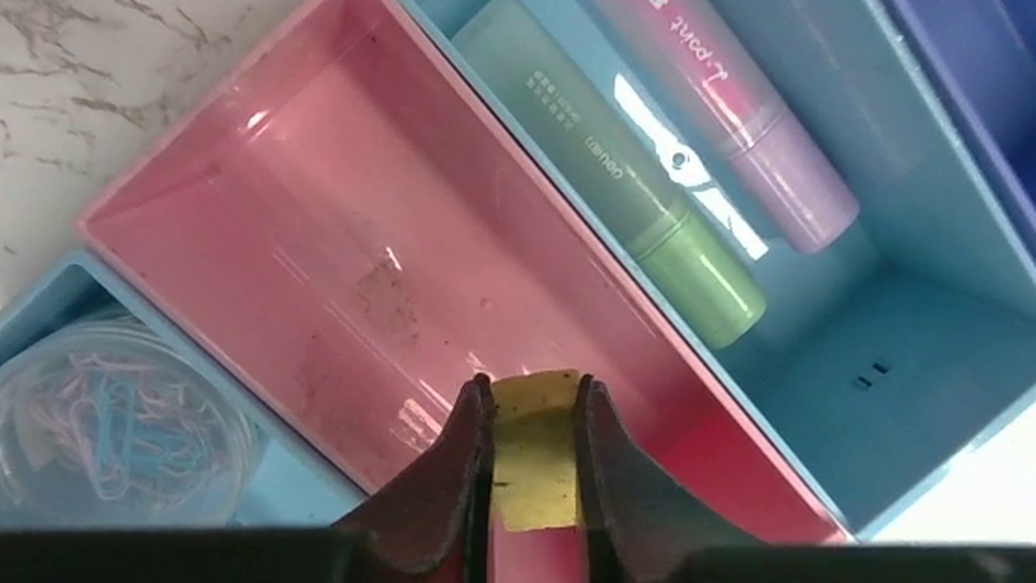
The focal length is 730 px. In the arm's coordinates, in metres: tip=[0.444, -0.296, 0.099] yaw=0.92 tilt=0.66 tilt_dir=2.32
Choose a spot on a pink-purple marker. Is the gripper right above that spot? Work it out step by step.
Pink-purple marker: pixel (707, 73)
Where the gripper would land: (541, 397)
Offset right in the image: about 0.052 m
Offset up in the image: about 0.069 m
Image right, in the arm's axes = (cos(yaw), sin(yaw)) = (cos(0.92), sin(0.92)) = (0.606, 0.796)
Image up, in the arm's axes = (-sin(yaw), cos(yaw)) = (-0.796, 0.606)
Move = offset right * image right + offset up * image up = 0.052 * (0.606, 0.796) + 0.069 * (-0.796, 0.606) = (-0.023, 0.083) m
Target = tip + move = (0.444, -0.296) + (-0.023, 0.083) = (0.421, -0.213) m
Length of the move = sqrt((-0.023)^2 + 0.083^2) = 0.086 m
Lined up (within 0.02 m)? 0.086 >= 0.02, so no
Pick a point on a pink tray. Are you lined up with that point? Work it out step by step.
Pink tray: pixel (313, 213)
Where the gripper would land: (541, 397)
Offset right in the image: about -0.056 m
Offset up in the image: about 0.031 m
Image right, in the arm's axes = (cos(yaw), sin(yaw)) = (cos(0.92), sin(0.92)) = (0.606, 0.796)
Image up, in the arm's axes = (-sin(yaw), cos(yaw)) = (-0.796, 0.606)
Move = offset right * image right + offset up * image up = -0.056 * (0.606, 0.796) + 0.031 * (-0.796, 0.606) = (-0.059, -0.026) m
Target = tip + move = (0.444, -0.296) + (-0.059, -0.026) = (0.385, -0.322) m
Length of the move = sqrt((-0.059)^2 + (-0.026)^2) = 0.064 m
Lined up (within 0.02 m)? 0.064 >= 0.02, so no
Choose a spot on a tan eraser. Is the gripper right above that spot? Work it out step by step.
Tan eraser: pixel (541, 462)
Where the gripper would land: (541, 397)
Offset right in the image: about -0.001 m
Offset up in the image: about -0.012 m
Image right, in the arm's axes = (cos(yaw), sin(yaw)) = (cos(0.92), sin(0.92)) = (0.606, 0.796)
Image up, in the arm's axes = (-sin(yaw), cos(yaw)) = (-0.796, 0.606)
Move = offset right * image right + offset up * image up = -0.001 * (0.606, 0.796) + (-0.012) * (-0.796, 0.606) = (0.009, -0.008) m
Target = tip + move = (0.444, -0.296) + (0.009, -0.008) = (0.453, -0.304) m
Length of the move = sqrt(0.009^2 + (-0.008)^2) = 0.012 m
Lined up (within 0.02 m)? 0.012 < 0.02, so yes
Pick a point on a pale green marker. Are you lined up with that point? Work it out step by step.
Pale green marker: pixel (612, 176)
Where the gripper would land: (541, 397)
Offset right in the image: about 0.026 m
Offset up in the image: about 0.041 m
Image right, in the arm's axes = (cos(yaw), sin(yaw)) = (cos(0.92), sin(0.92)) = (0.606, 0.796)
Image up, in the arm's axes = (-sin(yaw), cos(yaw)) = (-0.796, 0.606)
Move = offset right * image right + offset up * image up = 0.026 * (0.606, 0.796) + 0.041 * (-0.796, 0.606) = (-0.017, 0.046) m
Target = tip + move = (0.444, -0.296) + (-0.017, 0.046) = (0.427, -0.250) m
Length of the move = sqrt((-0.017)^2 + 0.046^2) = 0.049 m
Lined up (within 0.02 m)? 0.049 >= 0.02, so no
